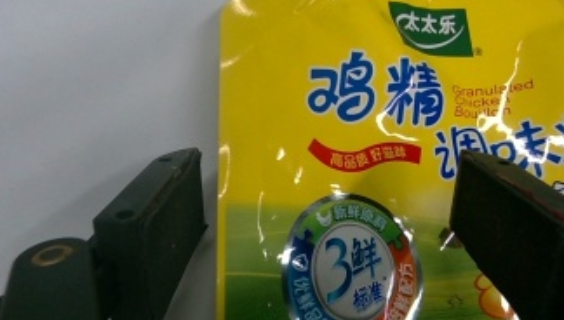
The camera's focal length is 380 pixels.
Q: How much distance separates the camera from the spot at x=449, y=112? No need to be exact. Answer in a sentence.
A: I'd say 0.13 metres.
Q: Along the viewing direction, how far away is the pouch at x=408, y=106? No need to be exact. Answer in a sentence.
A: The camera is 0.12 metres from the pouch at x=408, y=106.
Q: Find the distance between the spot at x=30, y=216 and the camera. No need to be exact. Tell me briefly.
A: 0.10 metres.
